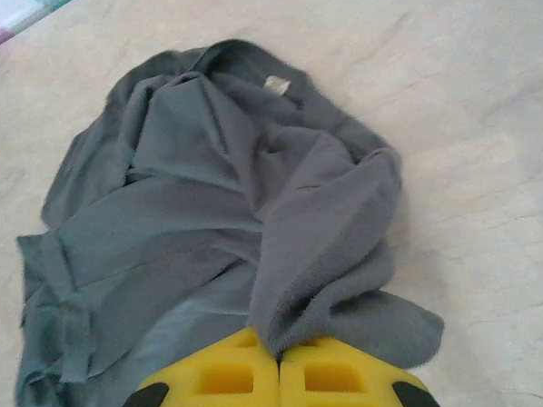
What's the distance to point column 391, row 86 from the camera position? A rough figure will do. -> 13 in
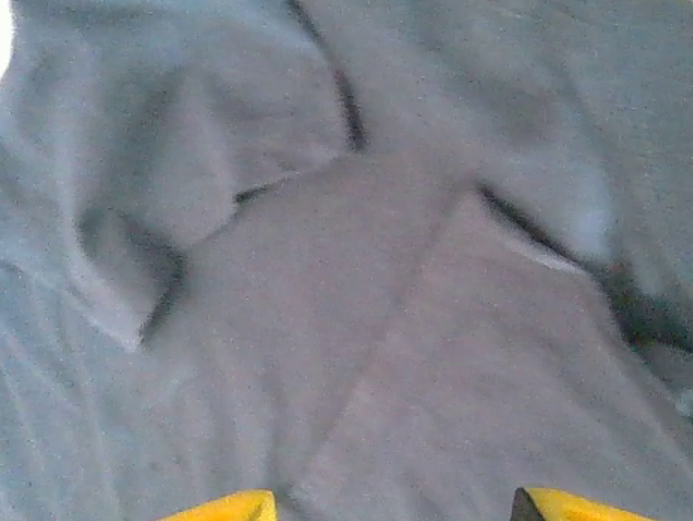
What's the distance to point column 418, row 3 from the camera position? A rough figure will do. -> 7 in
